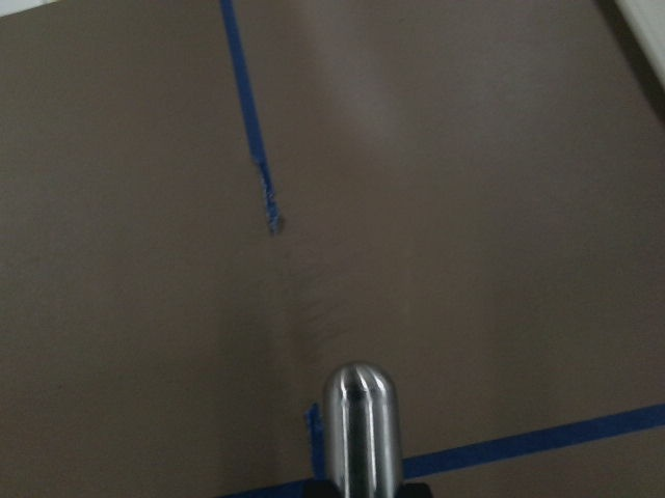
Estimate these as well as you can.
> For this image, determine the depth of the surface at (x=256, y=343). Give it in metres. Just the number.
0.262
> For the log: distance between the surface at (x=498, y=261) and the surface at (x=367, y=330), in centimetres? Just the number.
7.8
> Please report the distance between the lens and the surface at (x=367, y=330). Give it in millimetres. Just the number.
255
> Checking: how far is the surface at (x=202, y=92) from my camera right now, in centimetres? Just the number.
31.8
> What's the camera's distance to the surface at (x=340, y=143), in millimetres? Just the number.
291
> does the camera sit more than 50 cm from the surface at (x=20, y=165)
no
